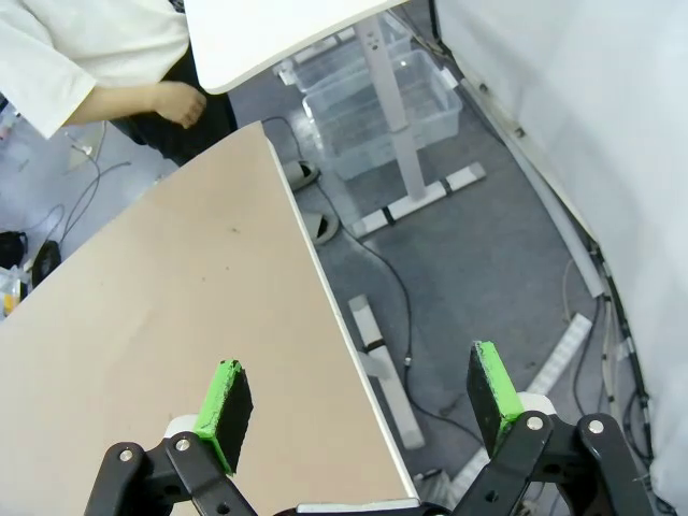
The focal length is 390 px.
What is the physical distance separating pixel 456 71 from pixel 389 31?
0.38 m

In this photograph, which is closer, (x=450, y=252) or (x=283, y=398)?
(x=283, y=398)

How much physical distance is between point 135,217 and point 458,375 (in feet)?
3.29

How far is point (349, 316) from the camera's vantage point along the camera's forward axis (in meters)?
1.30

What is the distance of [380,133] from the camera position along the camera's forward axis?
1.38 metres

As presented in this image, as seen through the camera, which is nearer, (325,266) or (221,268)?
(221,268)

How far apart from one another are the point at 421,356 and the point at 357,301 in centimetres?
28.5

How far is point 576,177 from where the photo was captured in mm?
1005

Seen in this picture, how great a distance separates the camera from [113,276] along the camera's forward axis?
1.578 ft

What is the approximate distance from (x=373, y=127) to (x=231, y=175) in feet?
3.45

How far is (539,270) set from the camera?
1161 millimetres

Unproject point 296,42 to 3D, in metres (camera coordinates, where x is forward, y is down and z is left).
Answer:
(0.518, -0.338, 0.074)

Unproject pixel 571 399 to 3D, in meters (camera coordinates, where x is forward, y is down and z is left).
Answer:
(0.985, 0.400, -0.681)

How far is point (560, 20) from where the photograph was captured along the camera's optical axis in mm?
680

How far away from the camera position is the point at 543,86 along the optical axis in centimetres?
93.5

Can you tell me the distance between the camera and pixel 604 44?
0.58m

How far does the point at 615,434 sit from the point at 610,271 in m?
1.23

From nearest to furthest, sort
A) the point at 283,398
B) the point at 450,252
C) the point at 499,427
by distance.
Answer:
the point at 499,427 → the point at 283,398 → the point at 450,252

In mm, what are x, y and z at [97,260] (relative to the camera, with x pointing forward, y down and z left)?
(503, -8, 372)

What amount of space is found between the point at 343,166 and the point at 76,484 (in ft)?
4.04

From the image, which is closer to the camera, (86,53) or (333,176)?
(86,53)

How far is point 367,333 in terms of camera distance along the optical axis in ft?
4.15

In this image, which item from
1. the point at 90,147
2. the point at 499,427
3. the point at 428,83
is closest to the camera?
the point at 499,427
